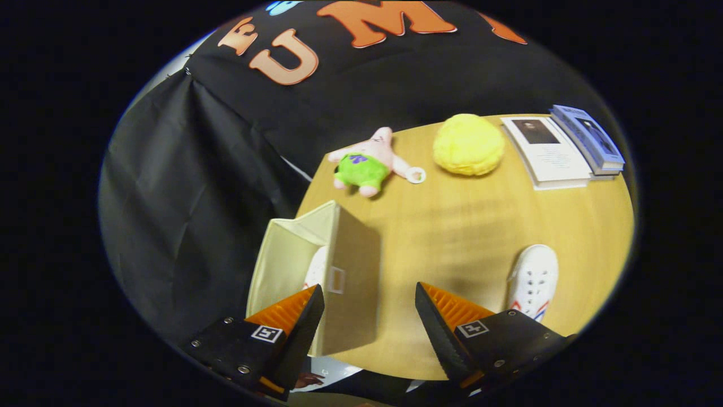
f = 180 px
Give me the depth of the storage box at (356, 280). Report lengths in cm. about 30.7 cm
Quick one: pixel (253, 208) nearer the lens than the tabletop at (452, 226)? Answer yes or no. no
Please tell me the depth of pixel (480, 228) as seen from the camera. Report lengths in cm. about 33.3 cm
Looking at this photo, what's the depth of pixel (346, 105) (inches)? about 27.3 in
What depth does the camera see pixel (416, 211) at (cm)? about 44.5 cm
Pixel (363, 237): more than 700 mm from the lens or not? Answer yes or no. no
